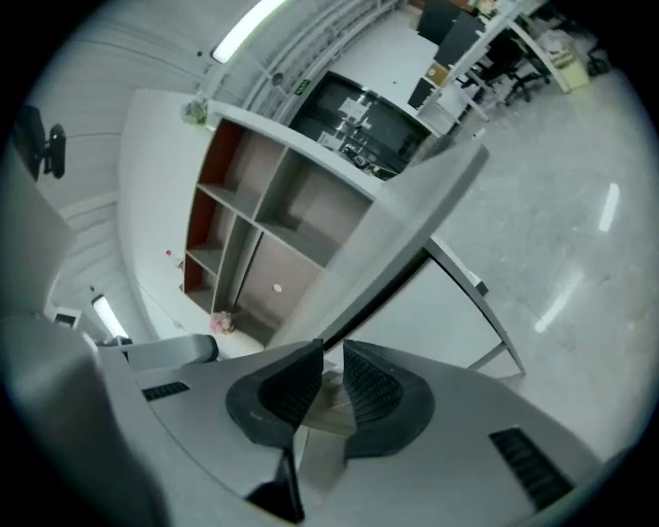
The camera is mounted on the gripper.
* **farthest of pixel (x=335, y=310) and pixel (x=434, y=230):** pixel (x=335, y=310)
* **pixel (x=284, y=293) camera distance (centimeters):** 71.1
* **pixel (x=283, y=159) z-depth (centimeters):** 36.3
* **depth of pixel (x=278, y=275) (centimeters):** 67.1
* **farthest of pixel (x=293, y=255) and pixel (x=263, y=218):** pixel (x=293, y=255)
